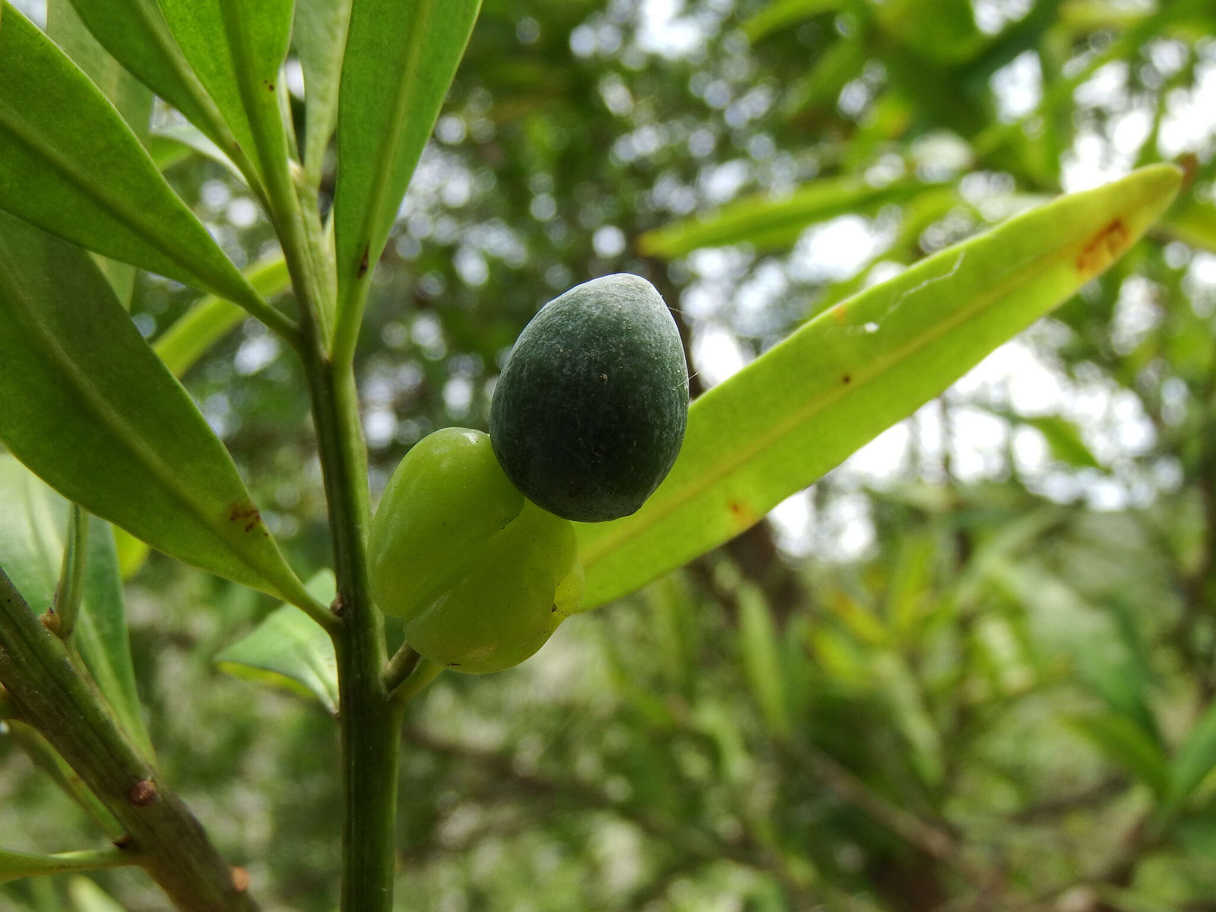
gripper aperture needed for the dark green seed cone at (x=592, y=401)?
0.8 centimeters.
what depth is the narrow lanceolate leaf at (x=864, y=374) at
7.2 centimeters.
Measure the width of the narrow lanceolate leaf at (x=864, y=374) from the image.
0.7 centimeters.
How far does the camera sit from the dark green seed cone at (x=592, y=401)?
5.5 centimeters.
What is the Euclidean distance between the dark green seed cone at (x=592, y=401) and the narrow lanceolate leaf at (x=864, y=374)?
2.3 centimeters.
